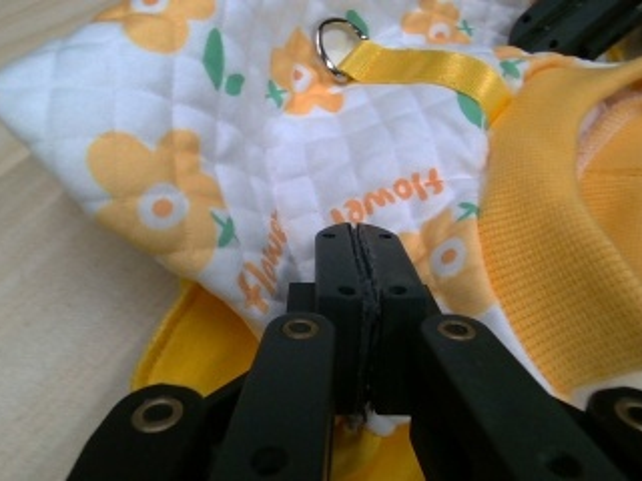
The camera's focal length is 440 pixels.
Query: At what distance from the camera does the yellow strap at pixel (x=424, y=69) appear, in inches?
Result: ~4.8 in
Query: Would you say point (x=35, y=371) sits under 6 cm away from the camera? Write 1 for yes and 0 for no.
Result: 0
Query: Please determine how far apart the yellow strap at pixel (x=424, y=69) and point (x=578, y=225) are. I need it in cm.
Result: ~6.1 cm
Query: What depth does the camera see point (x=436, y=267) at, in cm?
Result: ~9.5 cm
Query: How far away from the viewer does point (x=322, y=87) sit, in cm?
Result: ~12.7 cm
